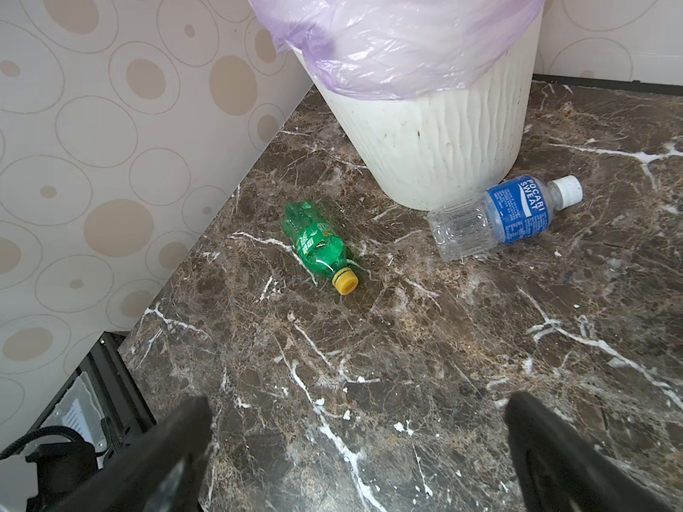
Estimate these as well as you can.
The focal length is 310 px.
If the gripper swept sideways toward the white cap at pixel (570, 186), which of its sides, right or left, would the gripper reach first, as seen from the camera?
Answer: Left
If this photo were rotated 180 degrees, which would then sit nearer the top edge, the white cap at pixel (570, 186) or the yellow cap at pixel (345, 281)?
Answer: The yellow cap
